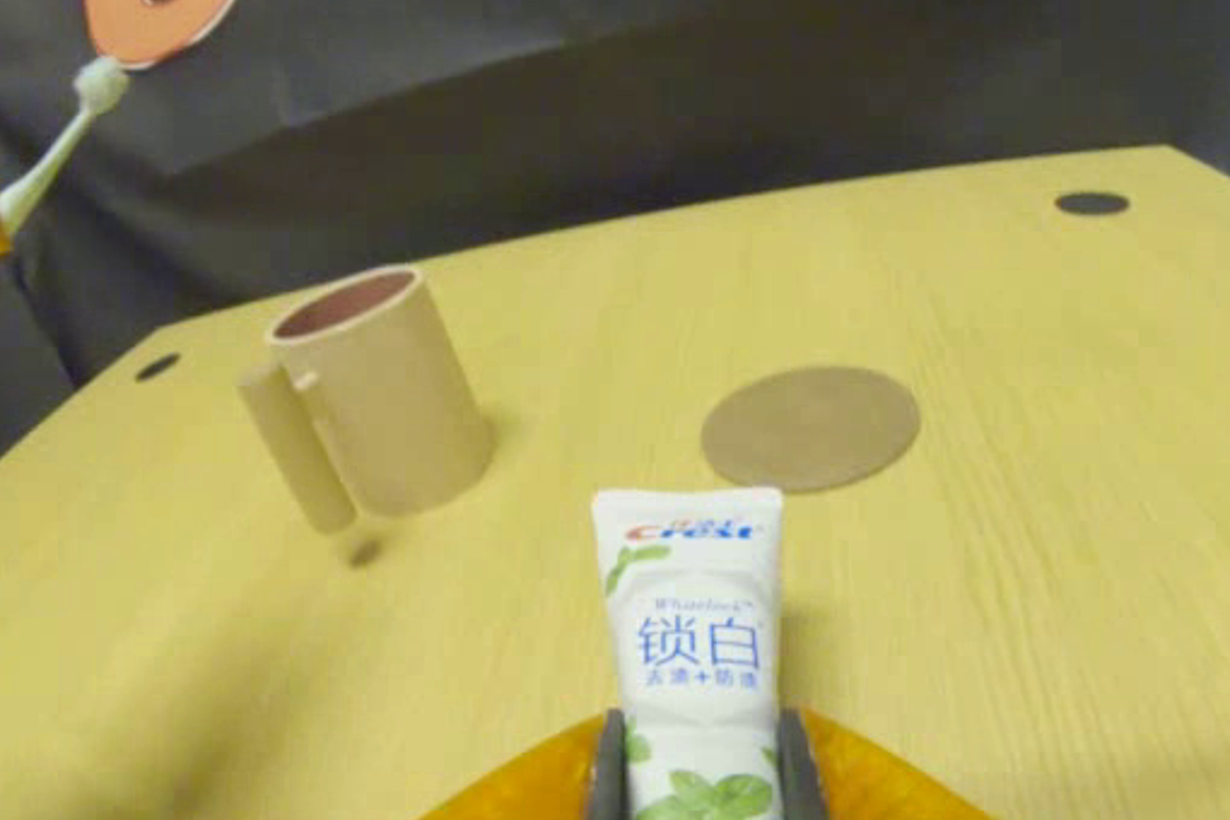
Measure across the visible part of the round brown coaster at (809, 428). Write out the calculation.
Actual span ≈ 9.1 cm
Edges: (706, 455), (917, 403)
Span in the image = √((917 - 706)² + (455 - 403)²) = 217 px
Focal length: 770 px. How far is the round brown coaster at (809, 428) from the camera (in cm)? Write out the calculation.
Depth = focal length · actual span / span in the image = 770 · 9.1 / 217 = 32.3 cm
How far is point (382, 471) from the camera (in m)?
0.299
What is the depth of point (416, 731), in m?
0.206
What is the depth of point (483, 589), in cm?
26.3
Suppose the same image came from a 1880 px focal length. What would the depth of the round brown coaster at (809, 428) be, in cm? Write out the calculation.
Depth = focal length · actual span / span in the image = 1880 · 9.1 / 217 = 78.8 cm
